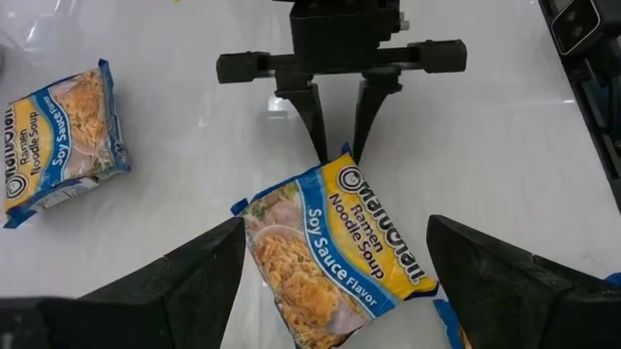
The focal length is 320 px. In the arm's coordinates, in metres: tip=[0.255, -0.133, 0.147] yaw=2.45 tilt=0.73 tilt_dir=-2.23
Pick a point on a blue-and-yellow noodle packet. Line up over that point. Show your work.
Blue-and-yellow noodle packet: at (340, 267)
Where the gripper would land: (333, 268)
Error right in the image: about 0.004 m
Error up in the image: about 0.001 m
Image right, in the arm's axes = (cos(yaw), sin(yaw)) = (cos(2.45), sin(2.45)) = (-0.770, 0.638)
Image up, in the arm's axes = (-sin(yaw), cos(yaw)) = (-0.638, -0.770)
Move = error right * image right + error up * image up = 0.004 * (-0.770, 0.638) + 0.001 * (-0.638, -0.770) = (-0.004, 0.002) m
Goal = tip + move = (0.255, -0.133) + (-0.004, 0.002) = (0.251, -0.131) m
Length of the move = sqrt((-0.004)^2 + 0.002^2) = 0.004 m
Already lined up (within 0.02 m)? 0.004 < 0.02, so yes
